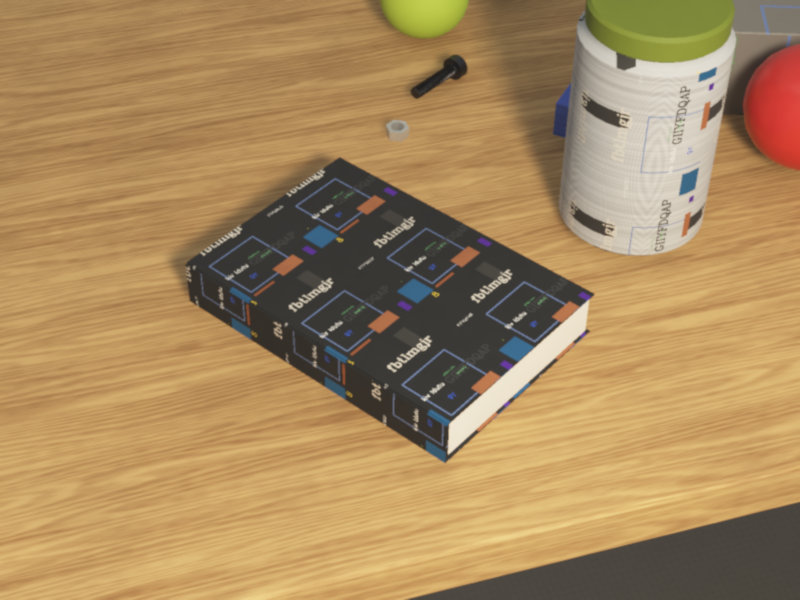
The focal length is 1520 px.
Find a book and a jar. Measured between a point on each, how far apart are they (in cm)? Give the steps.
Book: at (391, 304), depth ~ 78.8 cm
Jar: at (644, 121), depth ~ 79.0 cm
Offset in the image plane ~ 16.3 cm
Depth offset = 79.0 - 78.8 = 0.2 cm
Distance = sqrt(offset in the image plane**2 + depth offset**2) = sqrt(16.3**2 + 0.2**2) = 16.3 cm
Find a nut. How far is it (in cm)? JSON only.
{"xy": [397, 130], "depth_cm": 94.5}
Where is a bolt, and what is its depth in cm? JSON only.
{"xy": [448, 71], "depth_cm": 97.6}
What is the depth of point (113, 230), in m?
0.872
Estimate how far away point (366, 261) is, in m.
0.812
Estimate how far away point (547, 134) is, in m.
0.944
